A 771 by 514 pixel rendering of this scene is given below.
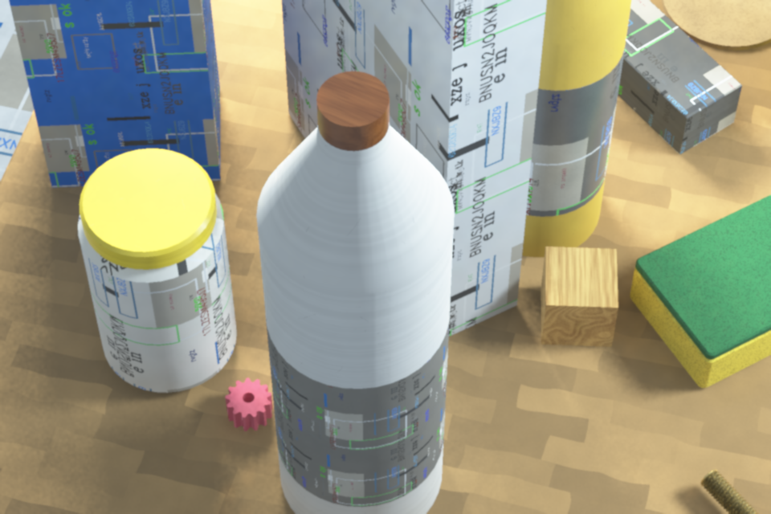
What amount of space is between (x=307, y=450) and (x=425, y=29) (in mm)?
216

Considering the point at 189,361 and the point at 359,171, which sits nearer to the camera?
the point at 359,171

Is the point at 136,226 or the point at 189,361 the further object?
the point at 189,361

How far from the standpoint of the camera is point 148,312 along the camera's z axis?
1.010 m

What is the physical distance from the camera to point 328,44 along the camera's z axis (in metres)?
1.069

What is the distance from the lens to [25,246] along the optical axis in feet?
3.743

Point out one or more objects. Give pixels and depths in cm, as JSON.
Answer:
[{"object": "gear", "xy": [249, 404], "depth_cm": 106.1}, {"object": "jar", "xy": [158, 269], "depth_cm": 98.8}]

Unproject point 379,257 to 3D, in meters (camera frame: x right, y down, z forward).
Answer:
(-0.003, 0.000, 0.833)

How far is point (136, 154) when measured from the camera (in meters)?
1.011

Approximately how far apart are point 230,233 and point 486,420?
0.195 m

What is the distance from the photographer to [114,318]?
1027 mm

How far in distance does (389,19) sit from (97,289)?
211 mm

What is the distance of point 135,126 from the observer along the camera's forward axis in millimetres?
1123

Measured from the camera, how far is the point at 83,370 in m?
1.091

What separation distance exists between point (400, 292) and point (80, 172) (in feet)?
1.203

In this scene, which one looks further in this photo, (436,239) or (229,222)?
(229,222)

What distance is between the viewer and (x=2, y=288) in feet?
3.685

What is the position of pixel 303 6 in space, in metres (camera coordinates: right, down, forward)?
(-0.046, -0.139, 1.083)
